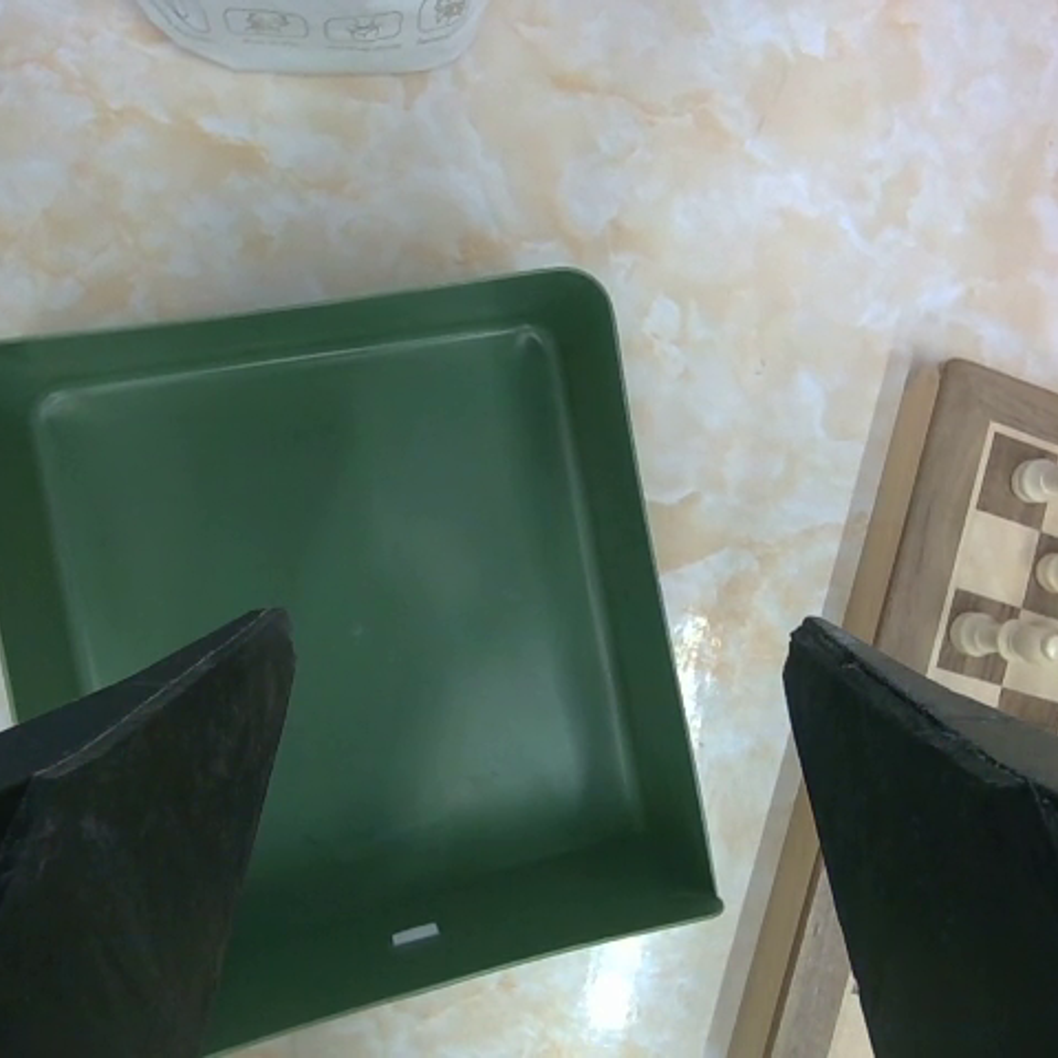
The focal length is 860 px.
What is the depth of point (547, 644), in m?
0.310
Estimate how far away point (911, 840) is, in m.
0.099
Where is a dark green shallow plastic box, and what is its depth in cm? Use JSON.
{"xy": [400, 468], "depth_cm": 29.9}
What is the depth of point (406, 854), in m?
0.299
